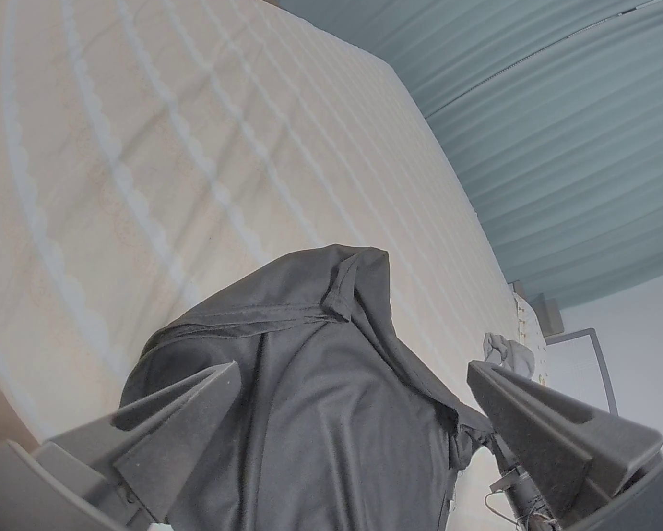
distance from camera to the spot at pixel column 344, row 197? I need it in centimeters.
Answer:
Around 36.1 centimeters
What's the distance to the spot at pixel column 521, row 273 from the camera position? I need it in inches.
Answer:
Around 59.3 inches
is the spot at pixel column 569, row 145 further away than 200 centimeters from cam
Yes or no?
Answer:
No
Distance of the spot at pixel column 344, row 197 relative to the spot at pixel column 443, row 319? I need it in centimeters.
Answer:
Around 32.0 centimeters
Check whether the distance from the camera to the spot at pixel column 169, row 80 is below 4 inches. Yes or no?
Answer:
No
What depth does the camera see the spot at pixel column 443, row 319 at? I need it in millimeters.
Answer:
Around 474 millimeters
